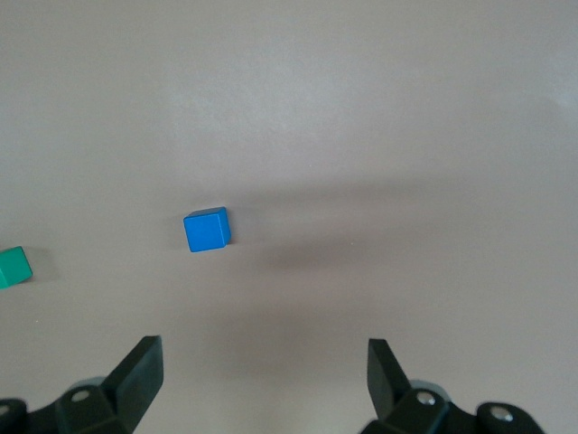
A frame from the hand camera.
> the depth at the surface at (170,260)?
53.4 cm from the camera.
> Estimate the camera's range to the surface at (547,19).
Its depth is about 46.0 cm.
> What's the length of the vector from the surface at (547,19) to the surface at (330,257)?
43.2 cm
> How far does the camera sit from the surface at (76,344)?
56.6 cm, roughly.
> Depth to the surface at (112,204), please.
The camera is 51.6 cm from the surface at (112,204).
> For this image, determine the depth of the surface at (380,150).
Looks like 49.7 cm.
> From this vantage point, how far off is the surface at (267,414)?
I'd say 59.4 cm.
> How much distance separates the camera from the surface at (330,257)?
About 53.2 cm.
